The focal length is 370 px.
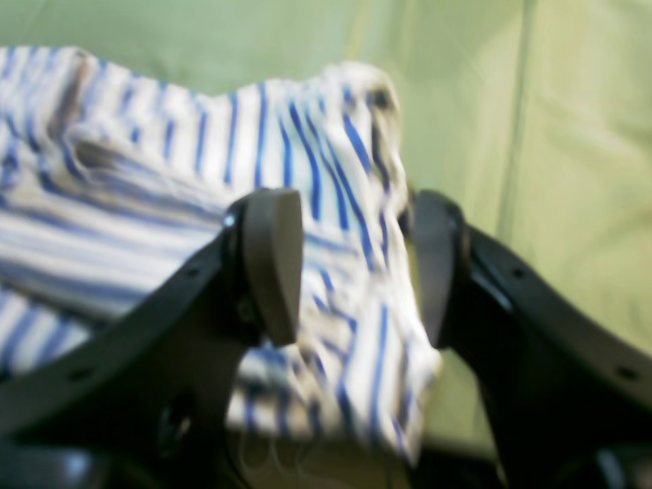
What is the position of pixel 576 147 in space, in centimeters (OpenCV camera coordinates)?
(20.0, -7.7, 27.9)

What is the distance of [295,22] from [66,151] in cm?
19.5

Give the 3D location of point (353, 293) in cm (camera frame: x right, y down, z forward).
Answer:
(1.6, 2.8, 21.3)

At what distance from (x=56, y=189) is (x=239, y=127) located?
0.113m

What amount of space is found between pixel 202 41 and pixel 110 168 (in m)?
0.131

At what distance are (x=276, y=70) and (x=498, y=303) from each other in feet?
0.883

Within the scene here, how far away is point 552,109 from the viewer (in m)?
0.291

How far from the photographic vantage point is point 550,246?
25.1cm

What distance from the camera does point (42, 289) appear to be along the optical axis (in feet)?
0.710

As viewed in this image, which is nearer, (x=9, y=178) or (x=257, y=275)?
(x=257, y=275)

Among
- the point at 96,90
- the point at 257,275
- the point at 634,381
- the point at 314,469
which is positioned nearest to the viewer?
the point at 634,381

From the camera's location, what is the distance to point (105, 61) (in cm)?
27.1

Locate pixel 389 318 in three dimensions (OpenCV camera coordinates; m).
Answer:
(0.038, 0.043, 0.216)

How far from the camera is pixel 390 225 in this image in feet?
0.778

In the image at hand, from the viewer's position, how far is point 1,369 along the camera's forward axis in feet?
0.690

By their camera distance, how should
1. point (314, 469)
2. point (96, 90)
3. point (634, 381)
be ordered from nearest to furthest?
point (634, 381)
point (314, 469)
point (96, 90)

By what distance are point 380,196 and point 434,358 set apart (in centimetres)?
10.4

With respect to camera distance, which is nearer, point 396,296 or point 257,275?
point 257,275

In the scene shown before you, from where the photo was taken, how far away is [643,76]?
0.300 metres

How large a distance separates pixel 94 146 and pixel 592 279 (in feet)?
1.086

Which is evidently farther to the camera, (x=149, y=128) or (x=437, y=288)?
(x=149, y=128)

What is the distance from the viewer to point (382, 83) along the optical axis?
201 mm

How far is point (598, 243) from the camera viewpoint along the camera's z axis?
0.253m
